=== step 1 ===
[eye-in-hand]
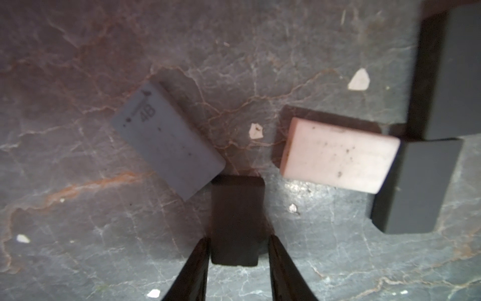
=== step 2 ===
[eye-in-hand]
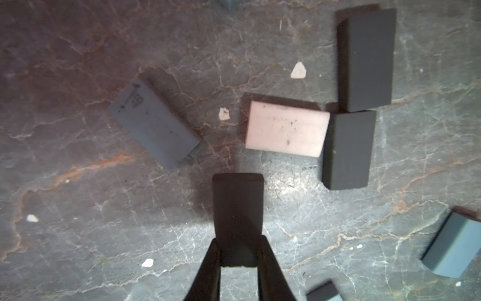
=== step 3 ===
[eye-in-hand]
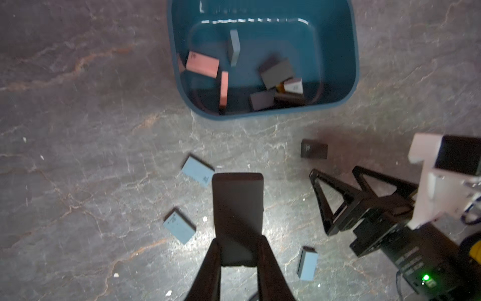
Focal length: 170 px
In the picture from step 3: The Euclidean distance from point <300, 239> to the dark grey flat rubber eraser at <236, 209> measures 264 mm.
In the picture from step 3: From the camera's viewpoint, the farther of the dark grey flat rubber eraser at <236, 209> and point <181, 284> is point <181, 284>.
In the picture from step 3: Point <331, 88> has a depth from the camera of 275 mm.
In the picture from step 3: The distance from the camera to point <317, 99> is 288 mm.
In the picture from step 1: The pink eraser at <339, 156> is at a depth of 71 mm.
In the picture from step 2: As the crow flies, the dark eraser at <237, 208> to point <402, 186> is 119 mm.
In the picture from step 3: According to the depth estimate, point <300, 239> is 294 mm from the camera.
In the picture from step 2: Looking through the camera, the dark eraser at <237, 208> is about 85 mm away.
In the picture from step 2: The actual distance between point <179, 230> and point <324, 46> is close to 142 mm.
